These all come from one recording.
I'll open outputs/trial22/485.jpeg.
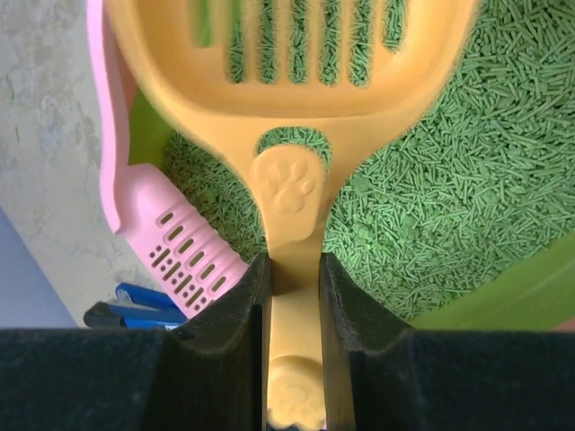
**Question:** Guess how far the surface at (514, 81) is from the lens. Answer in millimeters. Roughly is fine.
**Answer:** The camera is 193 mm from the surface at (514, 81).

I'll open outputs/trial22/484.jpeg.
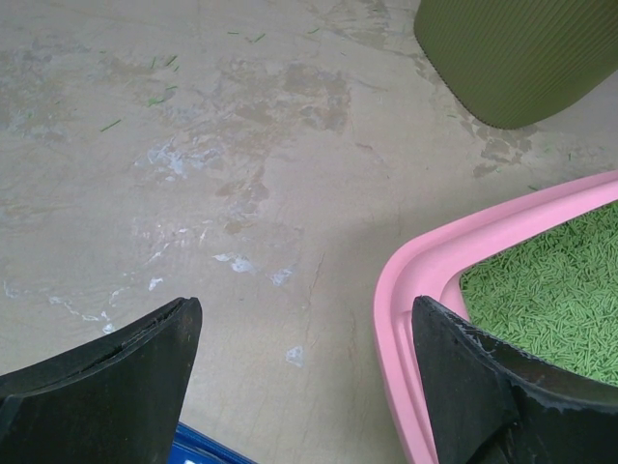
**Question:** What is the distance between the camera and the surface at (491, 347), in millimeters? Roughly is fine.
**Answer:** Depth: 94 mm.

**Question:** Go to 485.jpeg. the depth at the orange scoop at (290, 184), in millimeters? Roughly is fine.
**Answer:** Depth: 126 mm.

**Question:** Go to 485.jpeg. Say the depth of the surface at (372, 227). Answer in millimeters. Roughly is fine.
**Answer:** 277 mm from the camera.

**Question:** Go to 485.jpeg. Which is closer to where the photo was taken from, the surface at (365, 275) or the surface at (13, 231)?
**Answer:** It looks like the surface at (365, 275) is nearer.

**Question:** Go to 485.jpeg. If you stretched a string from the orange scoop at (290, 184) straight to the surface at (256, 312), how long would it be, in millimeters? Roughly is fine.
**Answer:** It's about 45 mm.

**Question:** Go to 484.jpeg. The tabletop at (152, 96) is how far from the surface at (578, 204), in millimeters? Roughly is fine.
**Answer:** It's about 385 mm.

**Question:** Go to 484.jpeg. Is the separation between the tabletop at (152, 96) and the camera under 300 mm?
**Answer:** No

